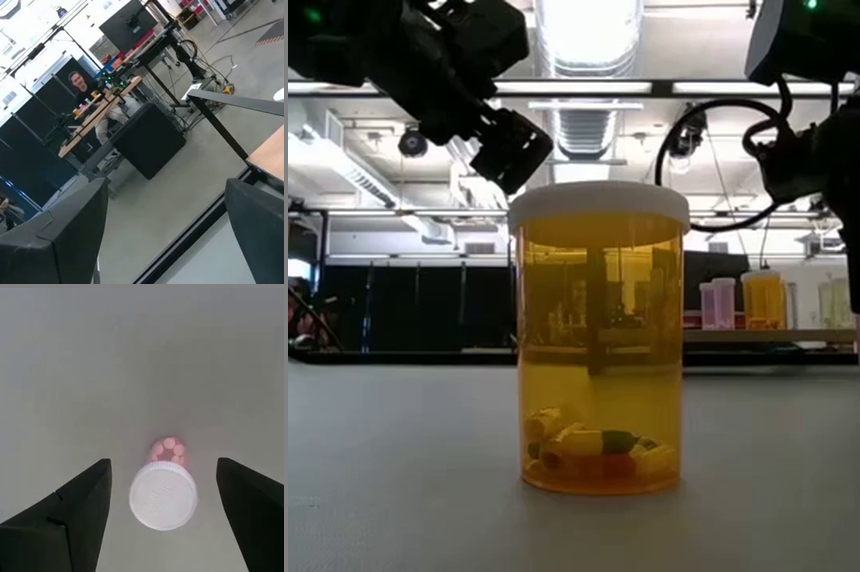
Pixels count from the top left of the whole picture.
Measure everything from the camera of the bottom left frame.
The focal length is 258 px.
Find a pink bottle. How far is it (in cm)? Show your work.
Position in the image: (164, 494)
Opposite edges: (128, 495), (192, 476)
Span in the image = √((192 − 128)² + (495 − 476)²) = 67 px
Actual span ≈ 2.5 cm
Distance = focal length × actual span ÷ span in the image = 258 × 2.5 ÷ 67 = 9.6 cm
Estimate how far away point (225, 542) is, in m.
0.159
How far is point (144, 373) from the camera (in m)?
0.152
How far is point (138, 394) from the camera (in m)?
0.154
